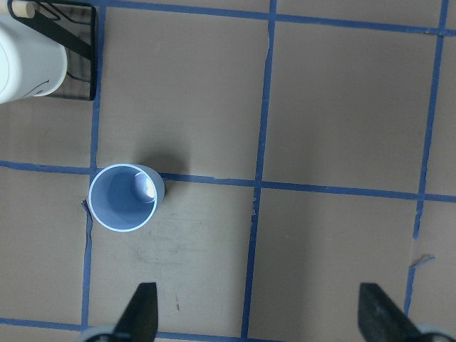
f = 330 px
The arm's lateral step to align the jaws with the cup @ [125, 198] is 6 inches left.
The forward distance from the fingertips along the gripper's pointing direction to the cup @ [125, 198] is 12 inches.
